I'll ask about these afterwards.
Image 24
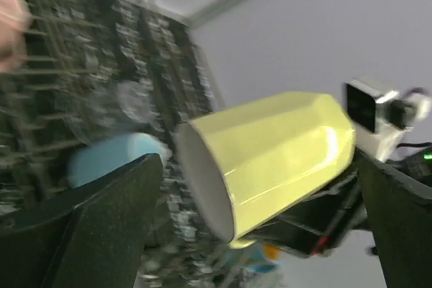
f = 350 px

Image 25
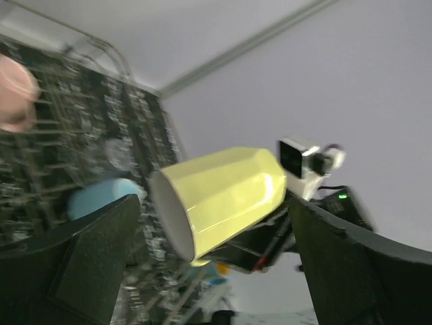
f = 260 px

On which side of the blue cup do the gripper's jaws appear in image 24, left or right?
Right.

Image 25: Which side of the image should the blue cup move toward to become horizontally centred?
Right.

